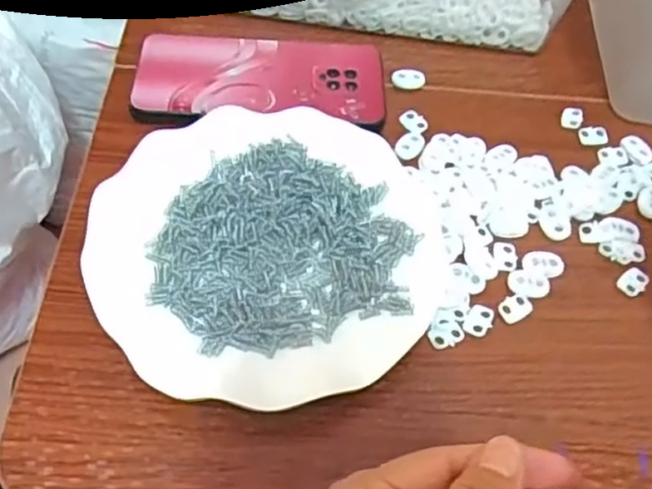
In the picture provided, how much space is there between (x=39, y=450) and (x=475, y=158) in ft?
0.973

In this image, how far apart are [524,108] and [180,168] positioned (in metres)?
0.239

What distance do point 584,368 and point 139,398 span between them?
22.8cm

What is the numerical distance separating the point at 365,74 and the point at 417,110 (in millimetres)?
42

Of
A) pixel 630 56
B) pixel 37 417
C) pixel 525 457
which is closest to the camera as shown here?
pixel 525 457

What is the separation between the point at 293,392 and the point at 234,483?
49mm

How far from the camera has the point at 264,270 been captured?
34.9 cm

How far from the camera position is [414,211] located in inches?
14.63

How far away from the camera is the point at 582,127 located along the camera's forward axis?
0.446m

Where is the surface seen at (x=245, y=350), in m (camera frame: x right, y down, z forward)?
(-0.040, 0.052, 0.319)

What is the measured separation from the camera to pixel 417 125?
0.431 meters

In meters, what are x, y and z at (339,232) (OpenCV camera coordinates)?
(0.007, -0.007, 0.363)

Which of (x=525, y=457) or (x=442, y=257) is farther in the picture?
(x=442, y=257)

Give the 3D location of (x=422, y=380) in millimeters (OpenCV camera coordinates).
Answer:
(49, 69, 333)

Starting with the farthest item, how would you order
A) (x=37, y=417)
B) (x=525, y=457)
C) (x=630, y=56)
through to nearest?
(x=630, y=56) > (x=37, y=417) > (x=525, y=457)

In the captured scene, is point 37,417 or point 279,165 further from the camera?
point 279,165

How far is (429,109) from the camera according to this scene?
1.456 feet

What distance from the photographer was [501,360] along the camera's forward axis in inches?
13.52

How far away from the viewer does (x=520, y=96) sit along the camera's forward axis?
0.462m

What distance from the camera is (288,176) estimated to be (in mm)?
379

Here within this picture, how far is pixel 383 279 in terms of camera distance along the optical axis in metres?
0.346

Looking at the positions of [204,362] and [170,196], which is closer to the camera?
[204,362]

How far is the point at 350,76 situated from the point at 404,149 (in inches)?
2.62
